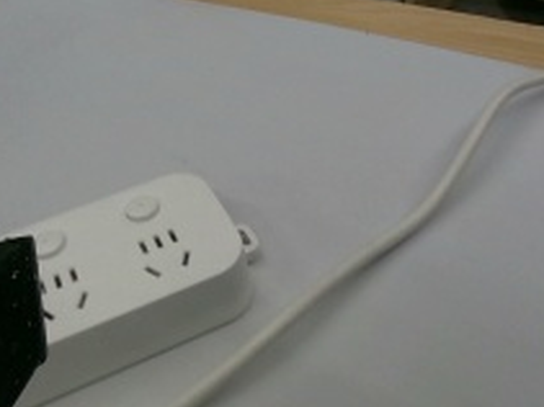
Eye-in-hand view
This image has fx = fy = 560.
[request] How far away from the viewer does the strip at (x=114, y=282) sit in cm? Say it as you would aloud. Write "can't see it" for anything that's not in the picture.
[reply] Twenty-one centimetres
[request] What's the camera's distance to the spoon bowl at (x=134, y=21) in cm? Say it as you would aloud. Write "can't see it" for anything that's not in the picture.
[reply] can't see it
